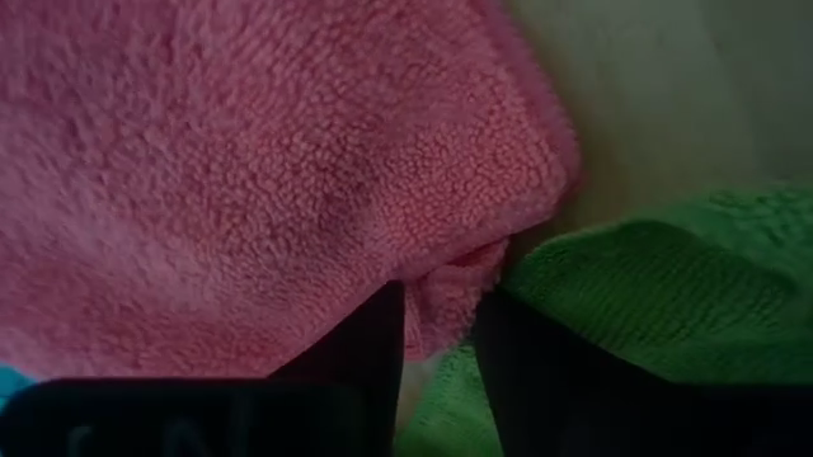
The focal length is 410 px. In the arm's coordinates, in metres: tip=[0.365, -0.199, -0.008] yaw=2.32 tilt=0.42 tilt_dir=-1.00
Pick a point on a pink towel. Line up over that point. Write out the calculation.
Pink towel: at (275, 152)
Where the gripper would land: (447, 303)
Error right in the image ~ -0.039 m
Error up in the image ~ 0.040 m
Image right, in the arm's axes = (cos(yaw), sin(yaw)) = (cos(2.32), sin(2.32)) = (-0.681, 0.732)
Image up, in the arm's axes = (-sin(yaw), cos(yaw)) = (-0.732, -0.681)
Move = error right * image right + error up * image up = -0.039 * (-0.681, 0.732) + 0.040 * (-0.732, -0.681) = (-0.003, -0.056) m
Target = tip + move = (0.365, -0.199) + (-0.003, -0.056) = (0.362, -0.255) m
Length of the move = sqrt((-0.003)**2 + (-0.056)**2) = 0.056 m
Lined up to begin with (within 0.02 m)? 0.056 >= 0.02, so no
